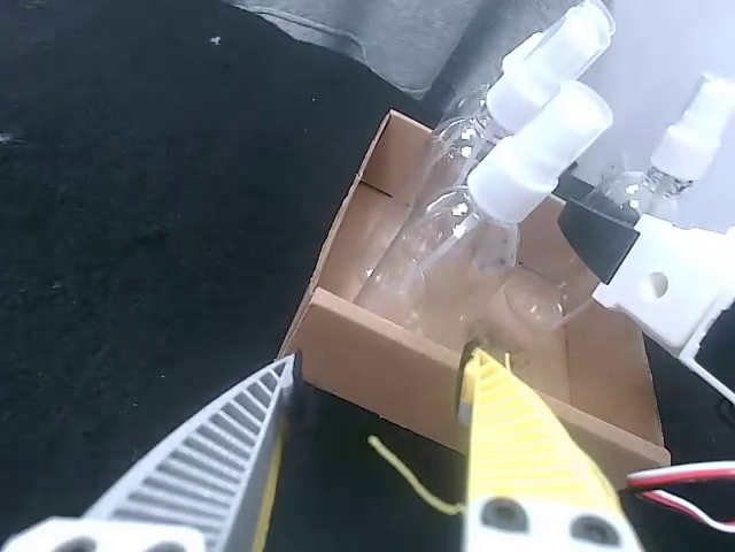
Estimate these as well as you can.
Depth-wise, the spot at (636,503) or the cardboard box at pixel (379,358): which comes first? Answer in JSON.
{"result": "cardboard box at pixel (379,358)"}
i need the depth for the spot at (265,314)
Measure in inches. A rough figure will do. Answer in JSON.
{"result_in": 9}
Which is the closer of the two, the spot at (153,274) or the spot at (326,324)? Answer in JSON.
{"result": "spot at (326,324)"}
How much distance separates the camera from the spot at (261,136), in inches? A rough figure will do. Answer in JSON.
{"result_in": 13}
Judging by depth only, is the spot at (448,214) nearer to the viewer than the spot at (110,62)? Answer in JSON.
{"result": true}
